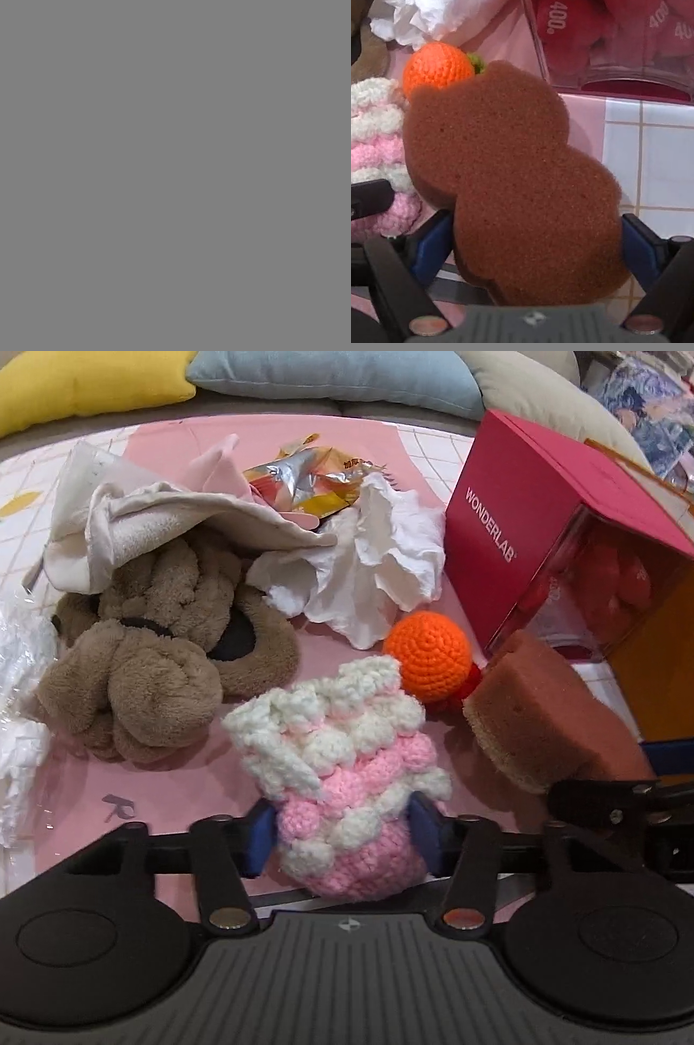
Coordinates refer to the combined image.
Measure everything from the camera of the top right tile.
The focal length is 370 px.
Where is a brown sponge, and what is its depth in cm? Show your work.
Pixel: (513, 166)
Opposite edges: (453, 224), (586, 154)
Apparent span = sqrt((586 - 453)^2 + (224 - 154)^2) = 150 px
Physical span ≈ 5.3 cm
Distance = focal length * physical span / apparent span = 370 * 5.3 / 150 = 13.1 cm
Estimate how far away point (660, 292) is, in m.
0.068
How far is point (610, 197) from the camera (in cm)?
12.6
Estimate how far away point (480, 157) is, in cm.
13.4
